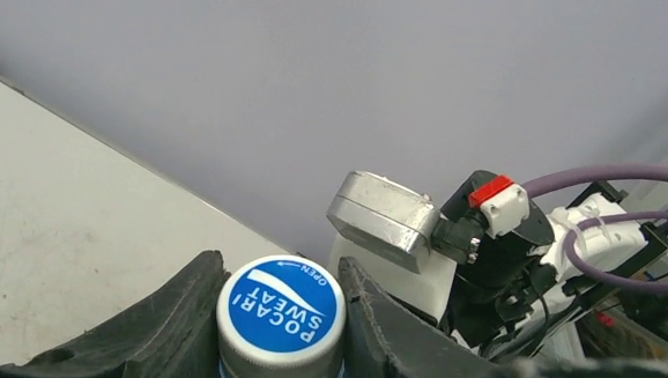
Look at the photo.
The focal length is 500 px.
Find the distance between the point at (200, 294) and the camera. Tell me briefly.
=> Around 0.106 metres.
Can you tell me which is farther away, the point at (259, 323) or the point at (301, 178)? Answer in a sentence.
=> The point at (301, 178) lies farther out.
What's the difference between how far the point at (561, 143) is and how far the point at (190, 333) is from the camera? Tell me briefly.
=> Something like 0.652 metres.
Does the point at (273, 324) sit beyond the 0.07 metres mark from the camera? Write 1 for yes and 0 for no.
=> 1
Is the camera more than 0.05 metres away from the point at (289, 338)? Write 1 for yes and 0 for no.
=> 1
dist the point at (301, 178) to the point at (259, 323)? Tell me briefly.
=> ~0.700 metres
